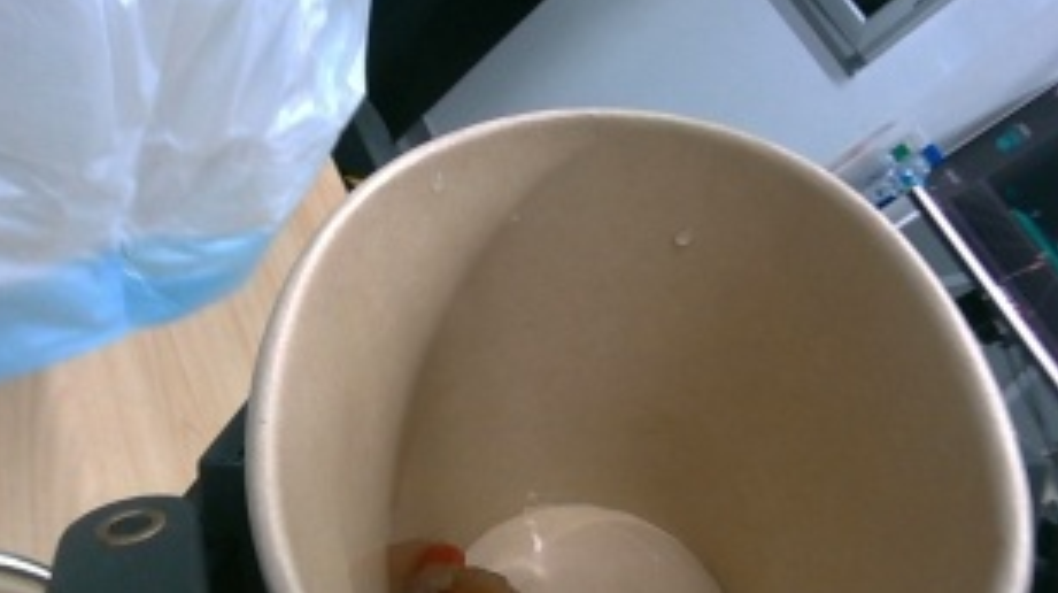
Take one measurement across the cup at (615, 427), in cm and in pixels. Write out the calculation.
True size ≈ 7.4 cm
Opposite edges: (249, 427), (1008, 427)
Apparent size = 1008 − 249 = 759 px
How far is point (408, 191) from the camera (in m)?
0.091
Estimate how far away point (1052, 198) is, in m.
1.519
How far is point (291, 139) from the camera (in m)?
0.200
